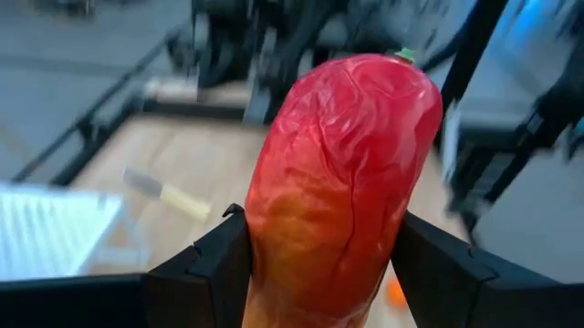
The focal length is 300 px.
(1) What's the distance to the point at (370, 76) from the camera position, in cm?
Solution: 8.4 cm
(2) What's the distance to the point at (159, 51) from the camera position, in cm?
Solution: 309.1 cm
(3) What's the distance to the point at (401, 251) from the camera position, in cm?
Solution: 9.3 cm
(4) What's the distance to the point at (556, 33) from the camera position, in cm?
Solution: 357.1 cm
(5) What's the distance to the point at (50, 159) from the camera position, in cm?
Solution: 184.9 cm
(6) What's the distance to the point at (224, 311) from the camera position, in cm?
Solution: 7.0 cm
